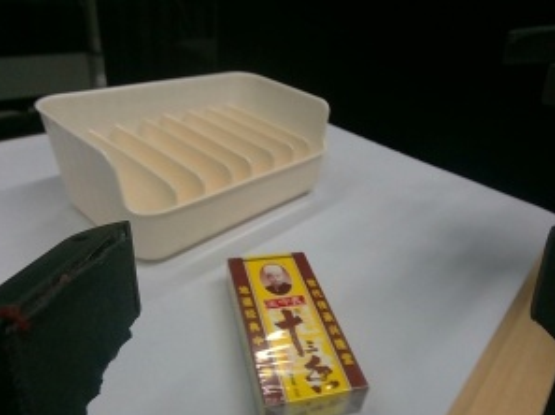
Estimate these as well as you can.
need width of the tray
1) 23.9cm
2) 59.5cm
3) 93.9cm
4) 37.7cm
1)
Of the tray and the box, which lies nearer to the camera?
1) the tray
2) the box
2)
